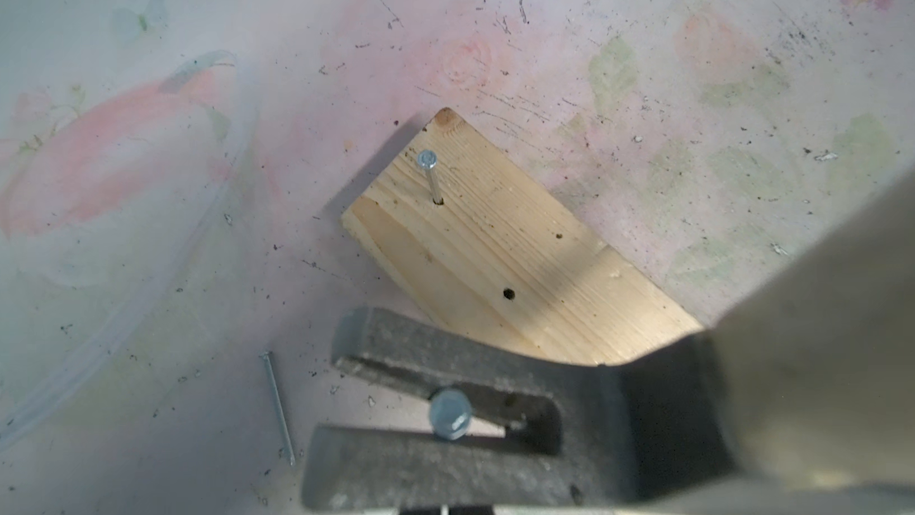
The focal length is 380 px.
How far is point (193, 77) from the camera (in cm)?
25.3
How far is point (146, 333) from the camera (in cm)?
21.5
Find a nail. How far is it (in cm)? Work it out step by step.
Pixel: (428, 160)
Edges: (425, 150), (433, 202)
Span in the image = sqrt((433 - 425)^2 + (202 - 150)^2) = 53 px
Physical span ≈ 2.4 cm
Distance from the camera = focal length * physical span / span in the image = 380 * 2.4 / 53 = 17.2 cm
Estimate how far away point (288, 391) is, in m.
0.202
